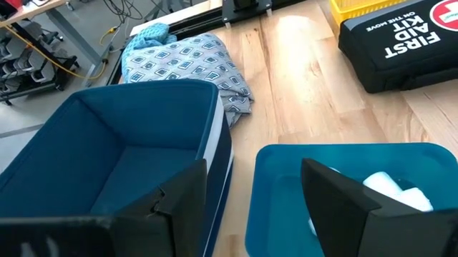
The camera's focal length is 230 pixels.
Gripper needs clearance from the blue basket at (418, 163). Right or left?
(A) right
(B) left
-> (B)
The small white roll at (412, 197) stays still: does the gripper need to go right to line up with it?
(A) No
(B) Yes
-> (B)
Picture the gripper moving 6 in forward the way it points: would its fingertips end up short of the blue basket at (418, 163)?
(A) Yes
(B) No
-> (B)
